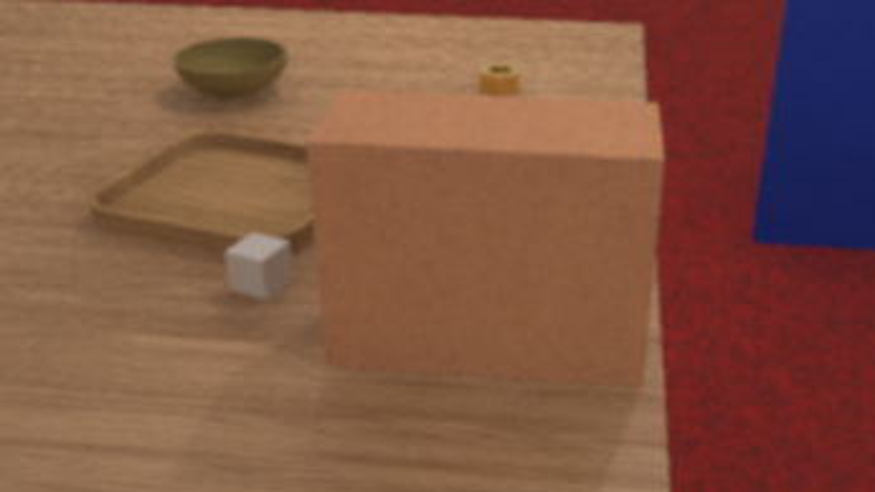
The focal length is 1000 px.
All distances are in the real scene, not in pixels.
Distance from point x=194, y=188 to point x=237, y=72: 18 centimeters
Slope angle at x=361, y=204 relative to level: 90 degrees
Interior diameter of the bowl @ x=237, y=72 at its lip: 10 centimeters
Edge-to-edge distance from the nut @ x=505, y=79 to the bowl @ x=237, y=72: 19 centimeters
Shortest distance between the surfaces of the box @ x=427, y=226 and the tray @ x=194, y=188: 7 centimeters
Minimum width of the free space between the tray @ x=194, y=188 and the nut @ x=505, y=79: 21 centimeters
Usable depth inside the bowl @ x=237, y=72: 3 centimeters
